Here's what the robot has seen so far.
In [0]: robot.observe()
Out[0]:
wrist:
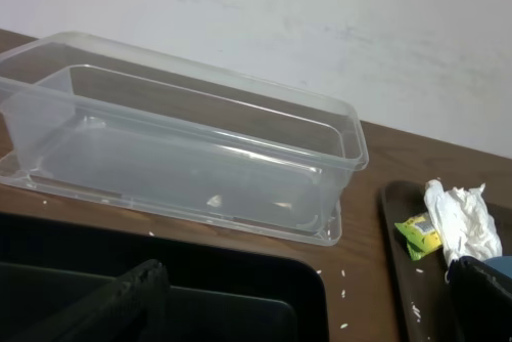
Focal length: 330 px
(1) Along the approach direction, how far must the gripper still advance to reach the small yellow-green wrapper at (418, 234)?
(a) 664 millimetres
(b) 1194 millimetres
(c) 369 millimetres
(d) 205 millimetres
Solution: (d)
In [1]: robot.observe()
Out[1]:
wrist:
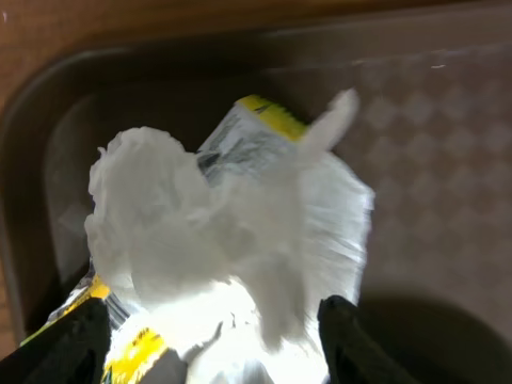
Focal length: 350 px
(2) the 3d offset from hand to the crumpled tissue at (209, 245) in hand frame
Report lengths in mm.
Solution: Right by 0 millimetres; up by 14 millimetres; forward by 13 millimetres.
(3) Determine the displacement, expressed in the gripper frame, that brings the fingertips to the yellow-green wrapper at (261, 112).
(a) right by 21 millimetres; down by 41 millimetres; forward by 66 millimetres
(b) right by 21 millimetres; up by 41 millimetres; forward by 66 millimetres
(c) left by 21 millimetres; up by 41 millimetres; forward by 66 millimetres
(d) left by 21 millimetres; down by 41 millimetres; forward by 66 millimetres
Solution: (b)
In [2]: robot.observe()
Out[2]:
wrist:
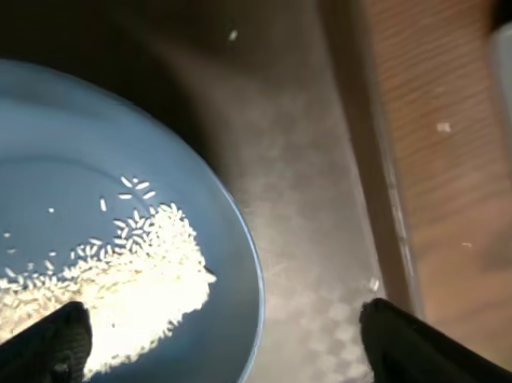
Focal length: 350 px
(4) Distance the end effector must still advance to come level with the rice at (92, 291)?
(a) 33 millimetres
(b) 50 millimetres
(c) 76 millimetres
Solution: (c)
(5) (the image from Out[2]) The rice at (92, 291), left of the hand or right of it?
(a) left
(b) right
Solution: (a)
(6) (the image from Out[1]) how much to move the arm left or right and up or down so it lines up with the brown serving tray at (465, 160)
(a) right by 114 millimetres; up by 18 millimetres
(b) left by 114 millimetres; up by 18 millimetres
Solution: (a)
